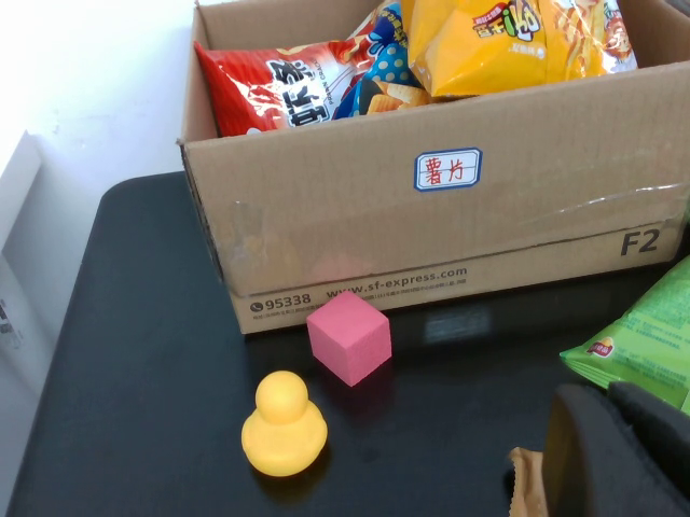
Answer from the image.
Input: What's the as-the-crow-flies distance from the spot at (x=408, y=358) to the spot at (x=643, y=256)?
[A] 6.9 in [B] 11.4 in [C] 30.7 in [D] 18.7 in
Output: A
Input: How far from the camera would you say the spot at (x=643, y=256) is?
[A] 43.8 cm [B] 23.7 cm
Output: A
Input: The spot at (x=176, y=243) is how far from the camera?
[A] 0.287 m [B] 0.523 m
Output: B
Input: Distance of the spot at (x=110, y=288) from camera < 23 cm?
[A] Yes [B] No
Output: B
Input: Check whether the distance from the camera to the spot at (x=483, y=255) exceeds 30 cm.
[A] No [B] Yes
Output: B
